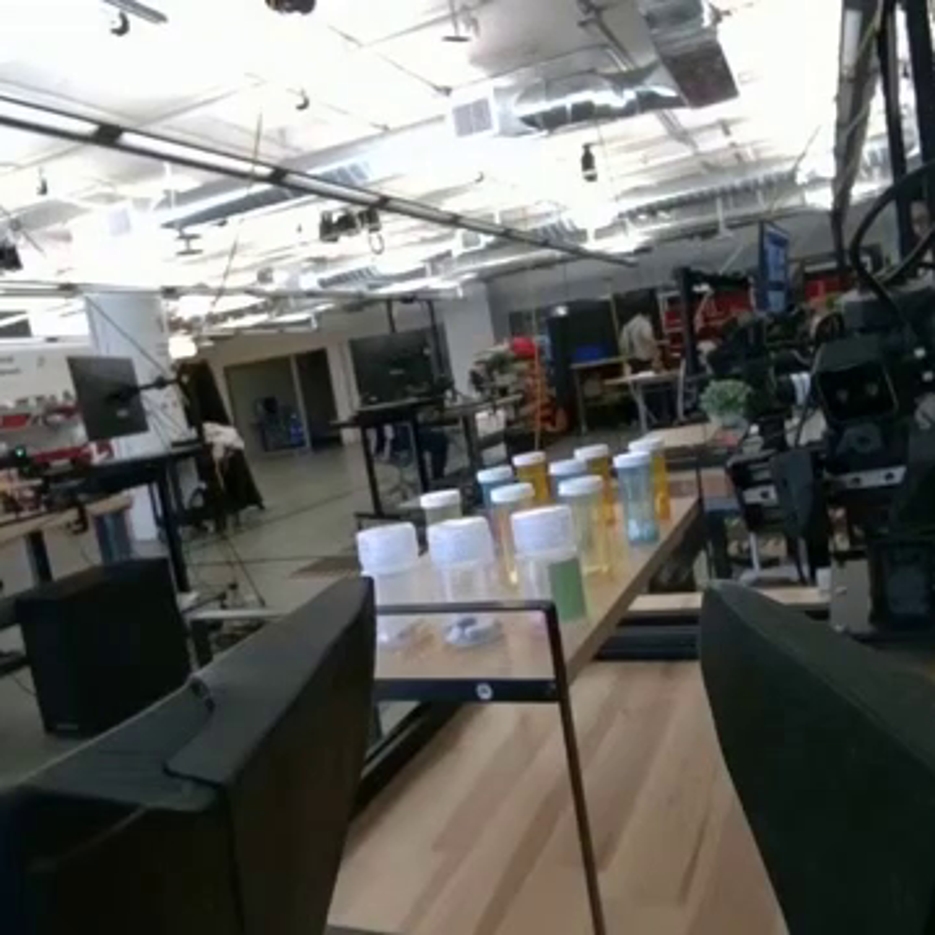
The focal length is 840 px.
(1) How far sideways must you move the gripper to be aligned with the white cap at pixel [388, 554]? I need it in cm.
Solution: Estimate: 5.8 cm to the left.
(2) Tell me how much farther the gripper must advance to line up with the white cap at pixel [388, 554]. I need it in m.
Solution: 0.301 m or so.
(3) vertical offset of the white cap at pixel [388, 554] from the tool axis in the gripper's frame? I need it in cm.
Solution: Shift 13.3 cm down.
